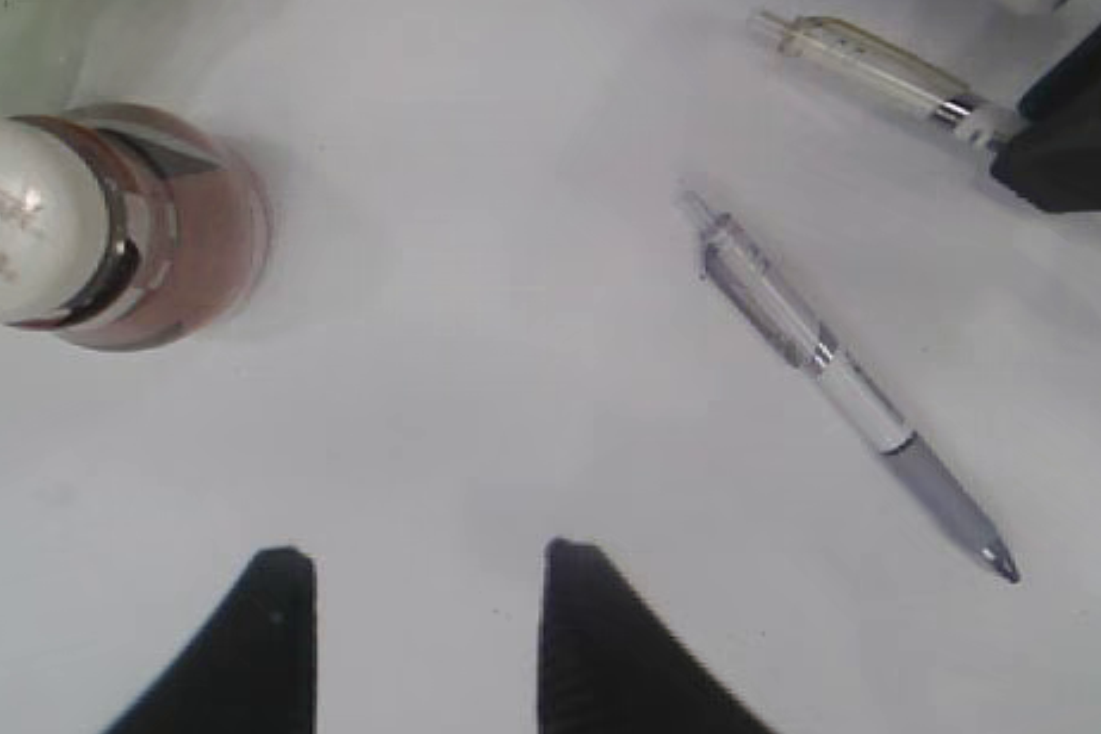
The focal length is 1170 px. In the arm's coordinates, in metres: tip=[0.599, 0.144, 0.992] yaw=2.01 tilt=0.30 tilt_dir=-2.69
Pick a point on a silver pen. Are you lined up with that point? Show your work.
Silver pen: pixel (732, 260)
Where the gripper would land: (417, 378)
Gap right in the picture ≈ 0.090 m
Gap up in the picture ≈ 0.036 m
Picture right, in the arm's axes = (cos(yaw), sin(yaw)) = (cos(2.01), sin(2.01)) = (-0.425, 0.905)
Picture up, in the arm's axes = (-sin(yaw), cos(yaw)) = (-0.905, -0.425)
Move = gap right · picture right + gap up · picture up = 0.090 · (-0.425, 0.905) + 0.036 · (-0.905, -0.425) = (-0.071, 0.066) m
Target = tip + move = (0.599, 0.144) + (-0.071, 0.066) = (0.528, 0.210) m
Length of the move = √((-0.071)² + 0.066²) = 0.097 m
Lined up (within 0.02 m)? 0.097 ≥ 0.02, so no
